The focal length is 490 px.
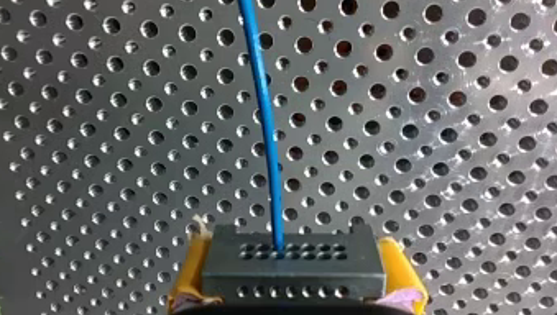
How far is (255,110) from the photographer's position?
27.2 centimetres

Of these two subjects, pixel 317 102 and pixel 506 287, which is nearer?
pixel 317 102

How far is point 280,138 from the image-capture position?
0.278 meters

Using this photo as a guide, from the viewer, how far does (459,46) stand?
24.4 cm

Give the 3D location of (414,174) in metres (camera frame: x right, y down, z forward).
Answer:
(0.076, 0.010, 0.274)

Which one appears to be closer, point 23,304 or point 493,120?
point 493,120

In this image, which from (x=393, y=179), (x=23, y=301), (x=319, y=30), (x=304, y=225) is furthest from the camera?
(x=23, y=301)

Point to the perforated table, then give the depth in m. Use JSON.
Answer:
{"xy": [469, 135], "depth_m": 0.261}

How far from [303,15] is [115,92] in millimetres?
112

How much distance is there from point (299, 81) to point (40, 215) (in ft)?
0.624

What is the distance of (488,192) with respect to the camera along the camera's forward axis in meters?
0.275

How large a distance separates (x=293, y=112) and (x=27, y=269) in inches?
8.64

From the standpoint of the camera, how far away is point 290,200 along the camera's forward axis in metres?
0.291

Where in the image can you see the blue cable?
[265,118]

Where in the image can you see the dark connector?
(293,258)

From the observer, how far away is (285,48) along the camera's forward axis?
25.5 cm

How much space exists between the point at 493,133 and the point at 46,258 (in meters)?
0.292

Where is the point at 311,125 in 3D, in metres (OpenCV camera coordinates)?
(0.018, -0.017, 0.271)

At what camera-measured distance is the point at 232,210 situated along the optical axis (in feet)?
0.982

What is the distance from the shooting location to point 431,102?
0.256m
